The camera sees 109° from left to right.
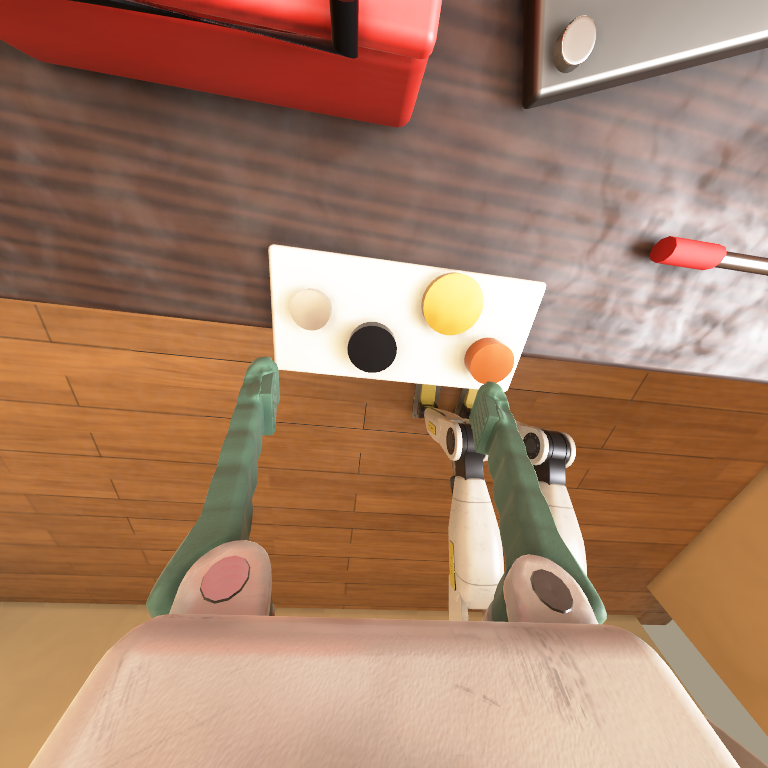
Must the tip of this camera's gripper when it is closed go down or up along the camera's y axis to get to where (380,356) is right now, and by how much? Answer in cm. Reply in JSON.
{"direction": "up", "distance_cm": 3.2}

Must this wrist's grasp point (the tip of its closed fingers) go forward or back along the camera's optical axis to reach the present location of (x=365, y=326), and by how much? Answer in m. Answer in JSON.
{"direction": "forward", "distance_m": 0.075}

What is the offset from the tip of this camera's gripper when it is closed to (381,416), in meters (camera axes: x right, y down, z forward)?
(-0.008, 0.142, 1.043)

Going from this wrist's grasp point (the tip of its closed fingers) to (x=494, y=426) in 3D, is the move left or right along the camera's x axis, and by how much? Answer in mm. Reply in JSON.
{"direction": "right", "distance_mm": 61}

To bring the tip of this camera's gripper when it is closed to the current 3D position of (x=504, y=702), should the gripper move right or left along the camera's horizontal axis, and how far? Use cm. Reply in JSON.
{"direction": "right", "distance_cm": 2.1}

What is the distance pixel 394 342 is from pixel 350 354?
4.4 cm

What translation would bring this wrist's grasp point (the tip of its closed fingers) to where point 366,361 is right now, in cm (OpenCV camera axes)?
(-1.4, -2.7, 8.9)

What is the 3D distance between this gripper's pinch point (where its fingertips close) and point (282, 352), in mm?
146

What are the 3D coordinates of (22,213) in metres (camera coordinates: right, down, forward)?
(-0.300, -0.141, 0.224)

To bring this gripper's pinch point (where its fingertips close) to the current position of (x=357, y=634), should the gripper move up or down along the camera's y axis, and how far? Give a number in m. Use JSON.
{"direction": "down", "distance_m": 0.038}

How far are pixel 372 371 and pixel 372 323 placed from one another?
4.7cm

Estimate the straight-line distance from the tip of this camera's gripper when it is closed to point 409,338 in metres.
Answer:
0.113

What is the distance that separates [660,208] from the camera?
0.786ft

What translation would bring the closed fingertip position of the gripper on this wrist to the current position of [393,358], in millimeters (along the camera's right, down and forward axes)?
(12, -30, 89)

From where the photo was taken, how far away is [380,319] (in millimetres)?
264

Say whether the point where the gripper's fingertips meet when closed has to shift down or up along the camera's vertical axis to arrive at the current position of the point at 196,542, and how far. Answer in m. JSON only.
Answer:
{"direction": "down", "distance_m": 0.035}

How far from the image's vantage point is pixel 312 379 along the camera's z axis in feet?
3.690

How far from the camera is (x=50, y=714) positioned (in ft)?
4.549

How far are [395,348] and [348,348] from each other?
45 mm

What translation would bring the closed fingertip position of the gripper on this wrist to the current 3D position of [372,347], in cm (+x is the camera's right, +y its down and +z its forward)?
(-0.8, -4.0, 8.3)
